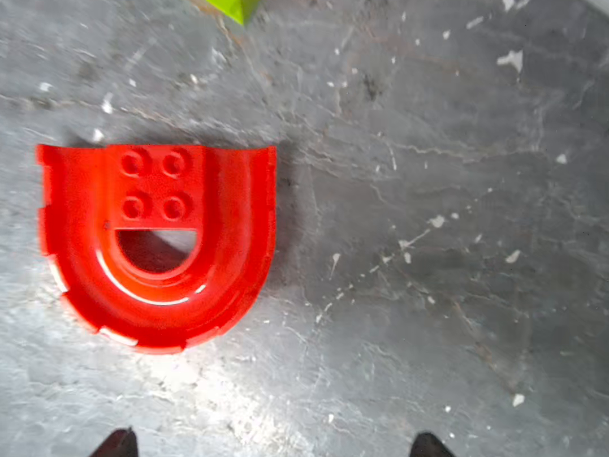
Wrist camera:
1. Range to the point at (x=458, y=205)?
17.6 cm
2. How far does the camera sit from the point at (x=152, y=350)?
15.1 cm
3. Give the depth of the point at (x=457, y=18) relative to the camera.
17.2 cm
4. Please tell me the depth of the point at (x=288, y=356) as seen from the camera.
17.4 cm
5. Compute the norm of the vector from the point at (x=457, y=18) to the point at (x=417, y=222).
8.5 cm
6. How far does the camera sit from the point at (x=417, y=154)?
17.4 cm
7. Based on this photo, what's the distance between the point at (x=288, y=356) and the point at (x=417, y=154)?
10.3 cm
